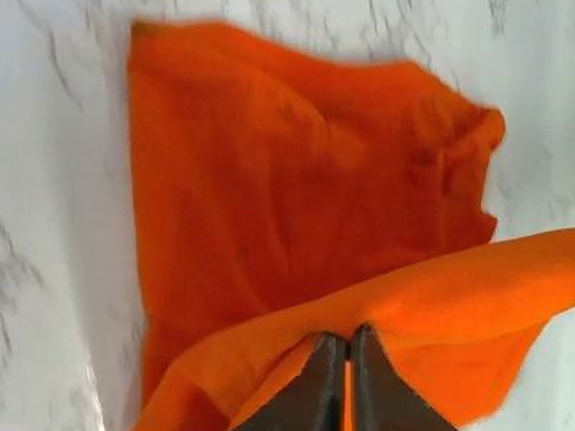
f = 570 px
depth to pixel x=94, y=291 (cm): 25
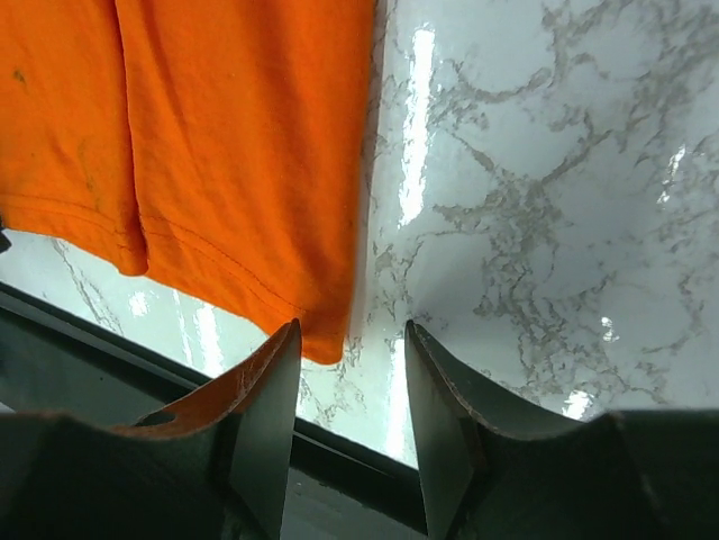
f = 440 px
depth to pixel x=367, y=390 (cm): 17
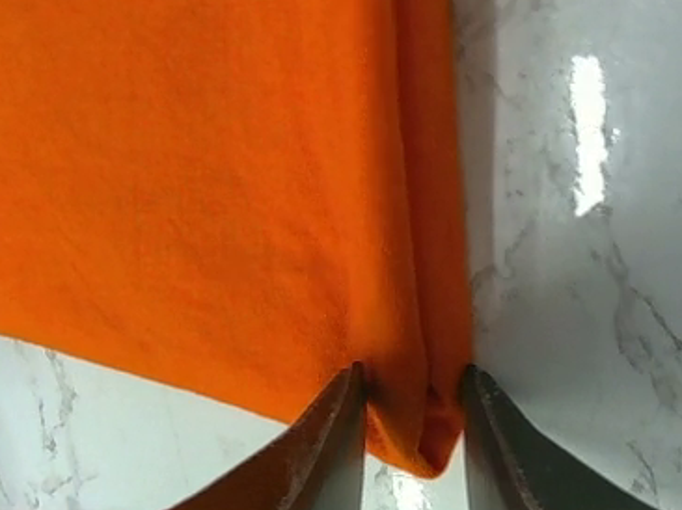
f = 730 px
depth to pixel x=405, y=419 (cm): 14
